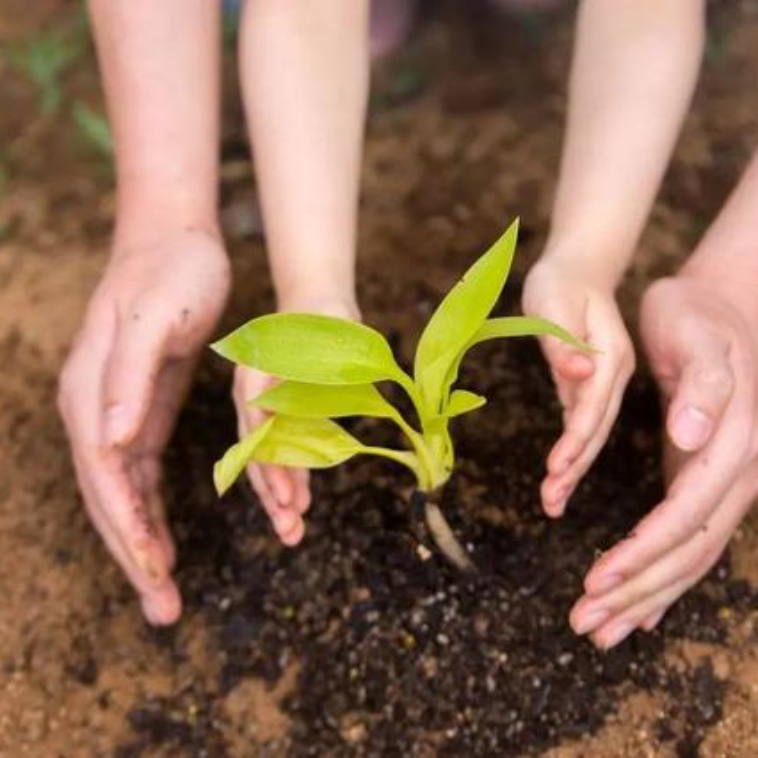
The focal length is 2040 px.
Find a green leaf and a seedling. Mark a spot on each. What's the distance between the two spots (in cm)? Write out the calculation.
Green leaf: at (312, 349), depth ≈ 87.4 cm
Seedling: at (358, 374), depth ≈ 87.7 cm
Offset in the image plane ≈ 2.2 cm
Depth offset = 87.7 − 87.4 = 0.3 cm
Total distance = √(offset in the image plane² + depth offset²) = √(2.2² + 0.3²) = 2.2 cm
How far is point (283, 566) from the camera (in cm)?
104.6
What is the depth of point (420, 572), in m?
1.02
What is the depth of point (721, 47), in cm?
129.8
